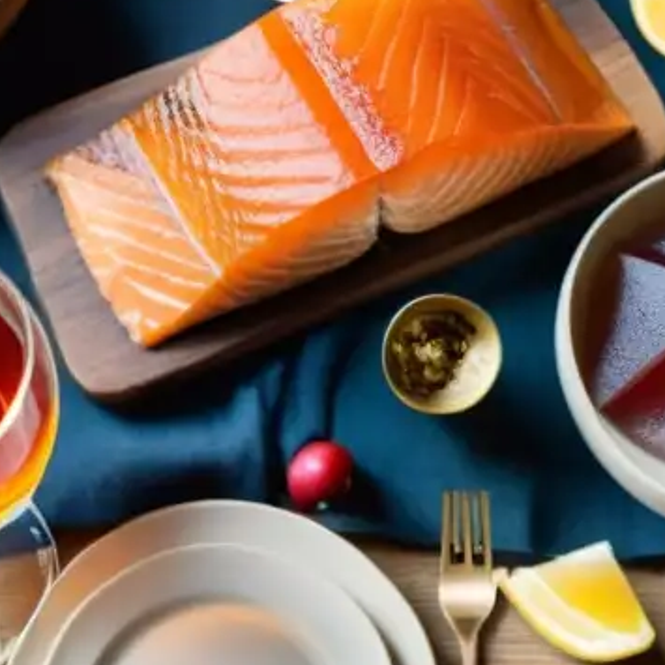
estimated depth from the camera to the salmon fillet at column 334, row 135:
108.8 centimeters
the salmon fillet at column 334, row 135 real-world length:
25.9 centimeters
